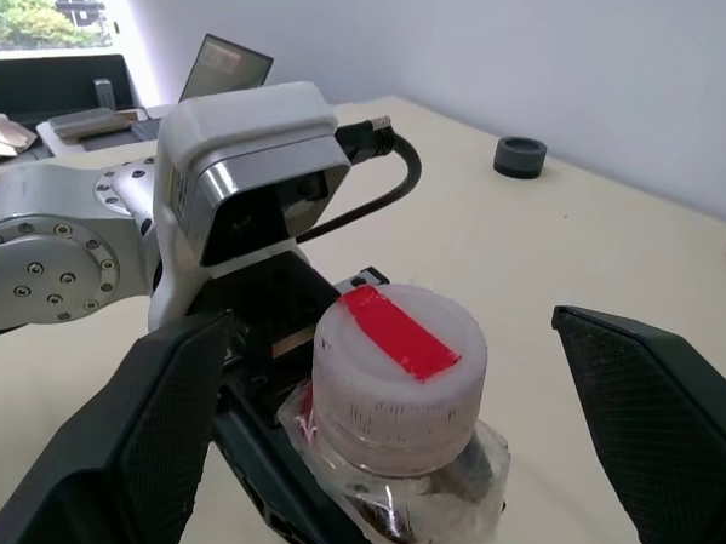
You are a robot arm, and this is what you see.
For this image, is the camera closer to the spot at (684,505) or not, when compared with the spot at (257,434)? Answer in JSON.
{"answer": true}
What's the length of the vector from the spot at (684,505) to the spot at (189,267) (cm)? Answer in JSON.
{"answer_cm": 14.7}
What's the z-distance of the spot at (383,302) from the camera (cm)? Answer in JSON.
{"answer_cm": 12.8}
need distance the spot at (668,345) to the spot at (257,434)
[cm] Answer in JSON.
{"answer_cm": 10.7}
